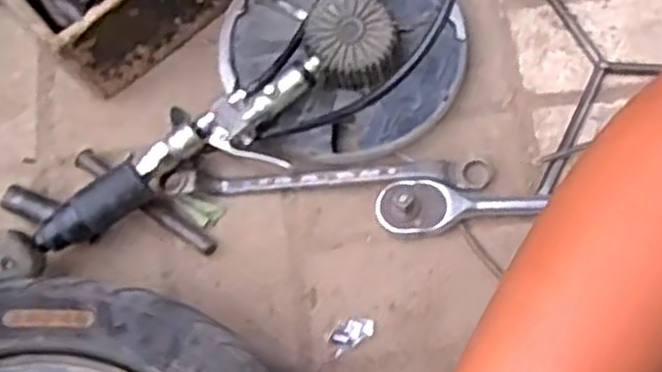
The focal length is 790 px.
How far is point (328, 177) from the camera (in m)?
0.616
